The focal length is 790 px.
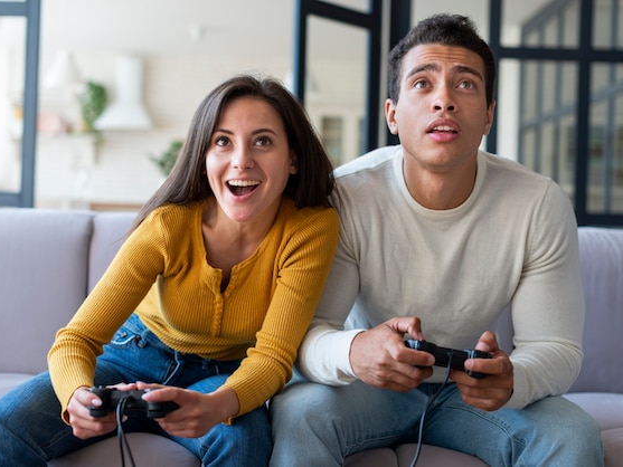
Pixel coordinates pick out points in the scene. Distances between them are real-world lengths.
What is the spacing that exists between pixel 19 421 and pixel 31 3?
227cm

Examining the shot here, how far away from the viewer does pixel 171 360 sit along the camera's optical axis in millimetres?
1705

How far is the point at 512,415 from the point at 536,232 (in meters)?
0.39

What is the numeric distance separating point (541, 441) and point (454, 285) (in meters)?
0.38

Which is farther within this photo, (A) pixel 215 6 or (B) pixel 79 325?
(A) pixel 215 6

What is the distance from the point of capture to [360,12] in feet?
13.3

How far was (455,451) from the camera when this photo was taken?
165cm

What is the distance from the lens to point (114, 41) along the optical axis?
947 centimetres

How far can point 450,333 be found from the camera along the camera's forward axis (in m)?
1.73

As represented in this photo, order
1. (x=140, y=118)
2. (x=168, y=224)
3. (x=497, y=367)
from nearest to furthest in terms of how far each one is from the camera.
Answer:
(x=497, y=367) < (x=168, y=224) < (x=140, y=118)

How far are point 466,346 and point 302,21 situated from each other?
236 centimetres

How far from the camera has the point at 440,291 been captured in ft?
5.61

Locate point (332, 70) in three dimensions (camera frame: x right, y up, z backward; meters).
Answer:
(0.17, 1.26, -6.17)

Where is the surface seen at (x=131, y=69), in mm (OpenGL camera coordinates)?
(-2235, 2034, -9818)

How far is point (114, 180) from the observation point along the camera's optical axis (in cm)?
998

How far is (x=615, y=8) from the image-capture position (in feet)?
17.0

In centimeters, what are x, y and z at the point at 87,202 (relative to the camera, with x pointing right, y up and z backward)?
(-244, 34, -864)

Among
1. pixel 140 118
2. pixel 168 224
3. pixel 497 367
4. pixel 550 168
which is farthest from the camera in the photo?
pixel 140 118

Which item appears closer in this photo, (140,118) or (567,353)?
(567,353)

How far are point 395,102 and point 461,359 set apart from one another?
67 centimetres

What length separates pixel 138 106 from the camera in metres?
9.74

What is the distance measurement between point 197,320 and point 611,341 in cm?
122
